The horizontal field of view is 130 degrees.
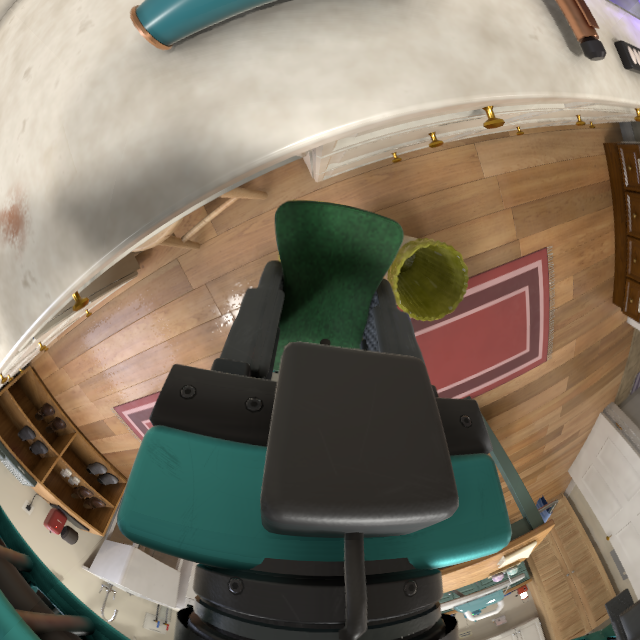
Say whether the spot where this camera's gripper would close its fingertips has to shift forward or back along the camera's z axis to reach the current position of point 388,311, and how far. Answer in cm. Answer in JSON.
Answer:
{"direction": "back", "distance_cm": 3.1}

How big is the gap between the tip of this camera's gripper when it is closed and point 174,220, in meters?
0.226

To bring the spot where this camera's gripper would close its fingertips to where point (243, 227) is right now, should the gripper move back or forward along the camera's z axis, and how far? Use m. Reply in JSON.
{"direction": "forward", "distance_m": 0.763}

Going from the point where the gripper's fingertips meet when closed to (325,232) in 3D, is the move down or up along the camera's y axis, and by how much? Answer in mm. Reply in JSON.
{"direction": "up", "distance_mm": 24}

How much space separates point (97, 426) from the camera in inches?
53.80

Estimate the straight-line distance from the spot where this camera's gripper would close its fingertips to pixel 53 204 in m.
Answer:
0.268

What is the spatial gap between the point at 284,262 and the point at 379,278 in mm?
47

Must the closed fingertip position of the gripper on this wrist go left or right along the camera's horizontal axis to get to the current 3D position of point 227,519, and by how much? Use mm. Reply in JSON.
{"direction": "left", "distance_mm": 21}

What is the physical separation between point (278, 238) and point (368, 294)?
0.051 meters

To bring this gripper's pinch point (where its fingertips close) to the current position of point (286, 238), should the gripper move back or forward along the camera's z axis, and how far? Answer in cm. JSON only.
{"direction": "back", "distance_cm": 3.1}

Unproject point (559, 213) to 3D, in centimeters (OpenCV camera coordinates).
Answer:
(107.6, -47.8, 87.4)

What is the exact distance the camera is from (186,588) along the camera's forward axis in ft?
4.253

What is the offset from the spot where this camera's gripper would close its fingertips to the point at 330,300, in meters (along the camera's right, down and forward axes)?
(0.002, 0.007, -0.015)

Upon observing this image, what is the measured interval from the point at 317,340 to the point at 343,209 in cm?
7.0

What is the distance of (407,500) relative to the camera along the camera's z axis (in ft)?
0.112

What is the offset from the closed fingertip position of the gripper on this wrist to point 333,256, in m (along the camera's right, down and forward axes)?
(0.003, -0.013, -0.025)

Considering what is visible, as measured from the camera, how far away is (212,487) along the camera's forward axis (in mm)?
48

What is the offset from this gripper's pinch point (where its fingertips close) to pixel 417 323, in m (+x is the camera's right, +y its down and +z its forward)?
(0.387, 0.031, 0.922)

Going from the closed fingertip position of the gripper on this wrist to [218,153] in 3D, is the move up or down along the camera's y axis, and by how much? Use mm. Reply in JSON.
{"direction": "up", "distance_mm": 98}

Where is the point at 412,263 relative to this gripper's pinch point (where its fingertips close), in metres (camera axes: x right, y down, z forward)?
(0.333, -0.188, 0.813)
